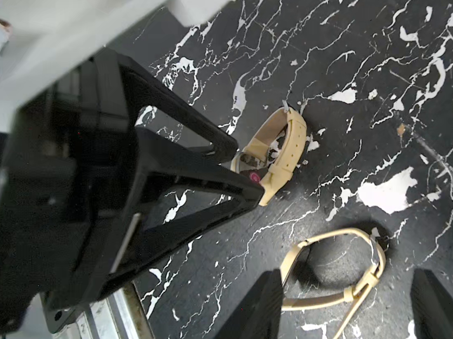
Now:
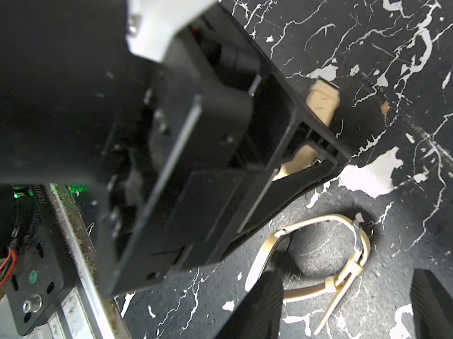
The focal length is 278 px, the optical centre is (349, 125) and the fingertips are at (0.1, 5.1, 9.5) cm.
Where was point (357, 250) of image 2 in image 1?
[374, 263]
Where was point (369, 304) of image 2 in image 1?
[384, 315]
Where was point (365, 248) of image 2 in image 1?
[381, 261]
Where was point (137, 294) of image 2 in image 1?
[162, 297]
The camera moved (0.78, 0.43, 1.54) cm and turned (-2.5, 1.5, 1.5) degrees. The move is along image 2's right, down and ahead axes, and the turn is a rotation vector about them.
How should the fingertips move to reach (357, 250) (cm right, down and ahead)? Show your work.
In image 1: (374, 263)
Lens distortion: small, but non-square pixels can throw off triangulation
Estimated depth ~ 15.5 cm
Right of the camera ~ 0.4 cm
Down from the camera ~ 6.6 cm
From the fingertips = (right, down, depth) - fingertips = (0.4, 6.6, 15.5) - (0.1, 5.1, 9.5) = (0.3, 1.5, 6.0) cm
Would closing now pinch that exact spot? no
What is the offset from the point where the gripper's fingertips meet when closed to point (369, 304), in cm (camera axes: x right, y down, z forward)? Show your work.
In image 1: (384, 315)
Lens distortion: small
Without the rotation = (384, 315) rotated by (2.5, -1.5, -1.5) degrees = (380, 296)
Disparity in x = 380 - 369 = 11 px
Pixels from centre = 380 - 349 = 31 px
Depth = (focal length * move right - pixels from centre * move ahead) / disparity = (278 * 0.78 - 31 * 1.54) / 11 = (216.84 - 47.74) / 11 = 169.1 / 11 = 15.4 cm
Right of the camera ~ 1.1 cm
Down from the camera ~ 9.3 cm
From the fingertips = (right, down, depth) - fingertips = (1.1, 9.3, 15.4) - (0.1, 5.1, 9.5) = (1.0, 4.2, 5.9) cm
Would closing now pinch that exact spot? no
